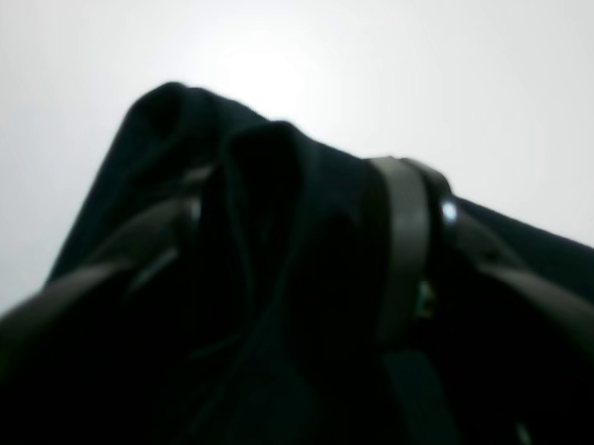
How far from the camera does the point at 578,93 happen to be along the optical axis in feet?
0.582

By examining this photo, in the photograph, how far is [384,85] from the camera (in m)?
0.158

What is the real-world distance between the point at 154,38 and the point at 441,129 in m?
0.102

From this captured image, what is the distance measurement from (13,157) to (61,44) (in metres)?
0.038

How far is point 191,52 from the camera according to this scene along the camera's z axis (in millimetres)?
145

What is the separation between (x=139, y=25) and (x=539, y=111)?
14.9 centimetres

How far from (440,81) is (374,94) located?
0.028 meters

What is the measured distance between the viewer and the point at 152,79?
0.460 feet

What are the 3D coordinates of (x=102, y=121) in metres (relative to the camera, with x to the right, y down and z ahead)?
(-0.058, -0.030, 0.134)

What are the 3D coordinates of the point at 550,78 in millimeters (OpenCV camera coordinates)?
(101, -58, 175)

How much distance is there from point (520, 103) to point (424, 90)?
41 millimetres

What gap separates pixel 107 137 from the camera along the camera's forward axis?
0.132 metres

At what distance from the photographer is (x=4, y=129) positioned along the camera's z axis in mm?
129

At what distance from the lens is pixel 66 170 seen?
0.130 m

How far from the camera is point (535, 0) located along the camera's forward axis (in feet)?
0.596

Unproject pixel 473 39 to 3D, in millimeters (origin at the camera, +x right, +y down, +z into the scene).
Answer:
(68, -71, 170)

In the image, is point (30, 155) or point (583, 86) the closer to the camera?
point (30, 155)

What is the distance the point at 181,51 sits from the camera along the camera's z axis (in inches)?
5.66

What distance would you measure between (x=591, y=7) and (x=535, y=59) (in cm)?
4.5
